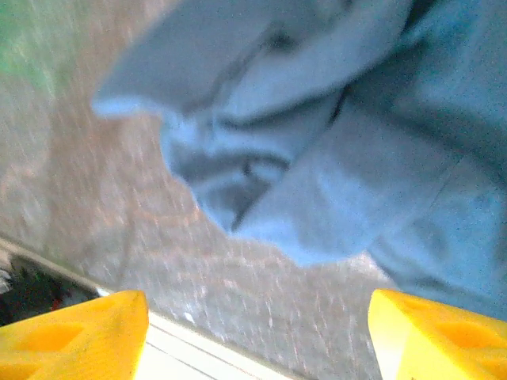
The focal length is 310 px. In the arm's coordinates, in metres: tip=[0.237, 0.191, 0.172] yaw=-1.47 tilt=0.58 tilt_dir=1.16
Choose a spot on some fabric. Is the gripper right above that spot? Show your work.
Fabric: pixel (333, 130)
Going straight down, the gripper lands at: (340, 223)
Offset right in the image: about -0.004 m
Offset up in the image: about 0.052 m
Image right, in the arm's axes = (cos(yaw), sin(yaw)) = (cos(-1.47), sin(-1.47)) = (0.101, -0.995)
Image up, in the arm's axes = (-sin(yaw), cos(yaw)) = (0.995, 0.101)
Move = offset right * image right + offset up * image up = -0.004 * (0.101, -0.995) + 0.052 * (0.995, 0.101) = (0.051, 0.009) m
New position = tip + move = (0.237, 0.191) + (0.051, 0.009) = (0.288, 0.200) m
Length of the move = sqrt(0.051^2 + 0.009^2) = 0.052 m
Lined up (within 0.02 m)? 0.052 >= 0.02, so no
